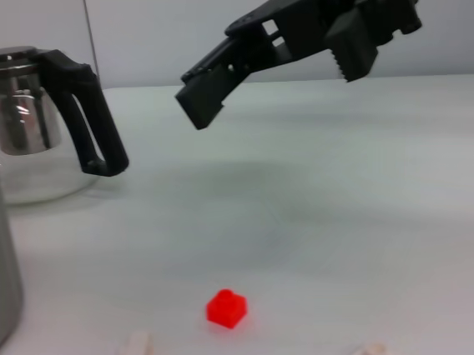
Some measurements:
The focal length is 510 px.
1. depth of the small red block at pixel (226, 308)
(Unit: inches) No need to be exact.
It's roughly 10 inches from the lens.
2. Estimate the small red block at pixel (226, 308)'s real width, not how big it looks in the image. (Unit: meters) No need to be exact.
The small red block at pixel (226, 308): about 0.02 meters.
